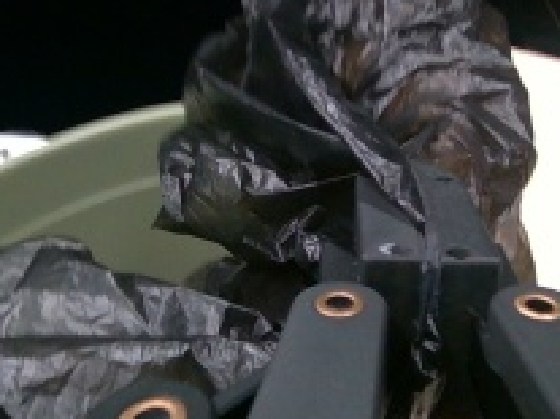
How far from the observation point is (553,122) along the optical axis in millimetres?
500

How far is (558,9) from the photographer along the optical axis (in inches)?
57.16

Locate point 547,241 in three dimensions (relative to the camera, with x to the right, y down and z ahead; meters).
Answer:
(0.188, 0.023, 0.396)

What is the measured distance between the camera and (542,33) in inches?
59.07

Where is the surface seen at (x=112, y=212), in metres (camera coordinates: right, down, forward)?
(-0.077, 0.001, 0.284)

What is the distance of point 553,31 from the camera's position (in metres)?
1.488

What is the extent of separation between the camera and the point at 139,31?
1161 millimetres

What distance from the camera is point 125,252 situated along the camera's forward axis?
29.1 centimetres

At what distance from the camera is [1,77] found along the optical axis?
1.088m

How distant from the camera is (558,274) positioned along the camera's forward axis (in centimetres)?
37.1

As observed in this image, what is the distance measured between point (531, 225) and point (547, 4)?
1.297m

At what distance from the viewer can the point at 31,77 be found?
1109 mm

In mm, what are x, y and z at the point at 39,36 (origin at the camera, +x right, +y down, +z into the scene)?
(-429, -314, 1087)
